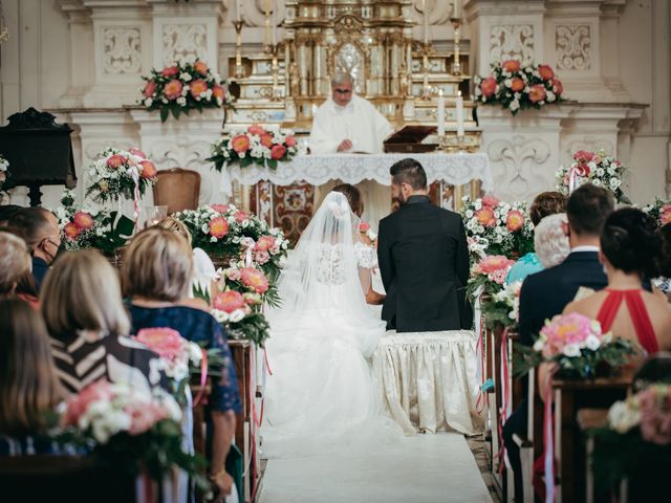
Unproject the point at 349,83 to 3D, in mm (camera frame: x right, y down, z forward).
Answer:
(139, -1658, 11539)

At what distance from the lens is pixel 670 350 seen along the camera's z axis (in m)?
4.32

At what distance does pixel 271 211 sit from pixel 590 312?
25.6ft

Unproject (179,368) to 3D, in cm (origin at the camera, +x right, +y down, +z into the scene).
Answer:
(-55, 41, 412)

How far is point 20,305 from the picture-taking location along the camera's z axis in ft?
11.5

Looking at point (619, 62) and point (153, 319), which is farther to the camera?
point (619, 62)

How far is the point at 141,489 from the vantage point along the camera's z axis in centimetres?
348

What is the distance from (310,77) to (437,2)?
75.6 inches

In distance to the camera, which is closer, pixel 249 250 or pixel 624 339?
pixel 624 339

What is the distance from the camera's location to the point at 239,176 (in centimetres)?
1072

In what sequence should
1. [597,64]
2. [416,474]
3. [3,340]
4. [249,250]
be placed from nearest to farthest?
1. [3,340]
2. [416,474]
3. [249,250]
4. [597,64]

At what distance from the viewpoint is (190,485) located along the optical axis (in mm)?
4434

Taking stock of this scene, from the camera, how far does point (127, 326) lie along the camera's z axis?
3.93 meters

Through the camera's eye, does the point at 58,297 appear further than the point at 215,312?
No

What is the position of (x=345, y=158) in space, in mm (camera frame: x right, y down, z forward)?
(92, -857, 10820)

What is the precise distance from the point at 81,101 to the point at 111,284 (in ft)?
32.2

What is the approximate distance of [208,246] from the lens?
8859 millimetres

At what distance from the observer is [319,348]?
7555 millimetres

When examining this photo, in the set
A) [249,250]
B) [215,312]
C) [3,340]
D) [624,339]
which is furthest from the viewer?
[249,250]

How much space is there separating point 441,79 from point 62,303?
9800mm

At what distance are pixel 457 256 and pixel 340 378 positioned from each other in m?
1.13

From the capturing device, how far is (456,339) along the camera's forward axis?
7480mm

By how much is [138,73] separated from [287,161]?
3372 mm
